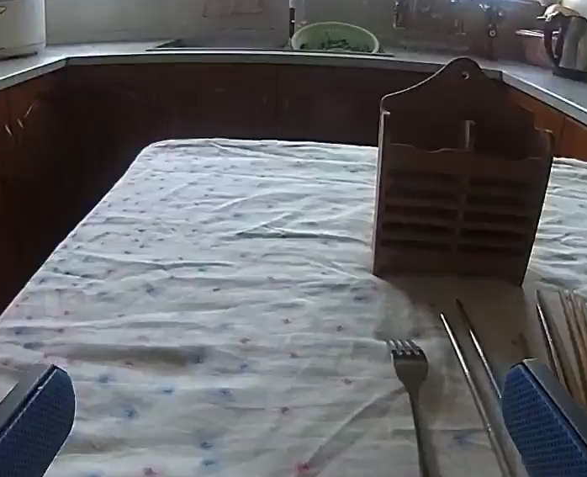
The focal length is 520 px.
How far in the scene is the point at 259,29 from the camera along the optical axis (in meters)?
1.98

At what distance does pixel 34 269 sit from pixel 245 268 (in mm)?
1278

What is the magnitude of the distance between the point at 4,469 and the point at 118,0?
2278 millimetres

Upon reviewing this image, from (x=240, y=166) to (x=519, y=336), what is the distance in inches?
17.12

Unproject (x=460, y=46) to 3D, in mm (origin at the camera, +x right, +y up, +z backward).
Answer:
(644, 729, -1827)

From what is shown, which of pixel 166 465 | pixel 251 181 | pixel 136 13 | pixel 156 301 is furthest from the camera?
pixel 136 13

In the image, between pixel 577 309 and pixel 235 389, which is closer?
pixel 235 389

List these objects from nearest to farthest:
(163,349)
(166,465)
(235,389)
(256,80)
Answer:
(166,465), (235,389), (163,349), (256,80)

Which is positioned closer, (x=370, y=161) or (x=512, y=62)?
(x=370, y=161)

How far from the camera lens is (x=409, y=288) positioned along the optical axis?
427 millimetres

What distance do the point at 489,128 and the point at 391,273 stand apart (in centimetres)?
15.8

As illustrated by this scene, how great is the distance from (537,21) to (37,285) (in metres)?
2.13

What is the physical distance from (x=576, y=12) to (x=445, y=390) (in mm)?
2009

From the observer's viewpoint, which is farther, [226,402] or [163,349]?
[163,349]

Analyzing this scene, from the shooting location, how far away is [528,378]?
98mm

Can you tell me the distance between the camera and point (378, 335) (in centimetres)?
37.0

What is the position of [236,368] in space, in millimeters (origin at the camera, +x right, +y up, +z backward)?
(-37, -85, -331)

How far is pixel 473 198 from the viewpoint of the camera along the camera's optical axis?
0.41 metres

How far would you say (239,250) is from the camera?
0.47 metres

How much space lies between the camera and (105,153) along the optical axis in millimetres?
1658

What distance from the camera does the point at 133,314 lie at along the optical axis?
379 mm

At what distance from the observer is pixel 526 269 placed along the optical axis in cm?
46.3

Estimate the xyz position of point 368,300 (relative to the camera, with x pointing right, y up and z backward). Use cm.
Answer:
(6.0, -5.0, -40.9)
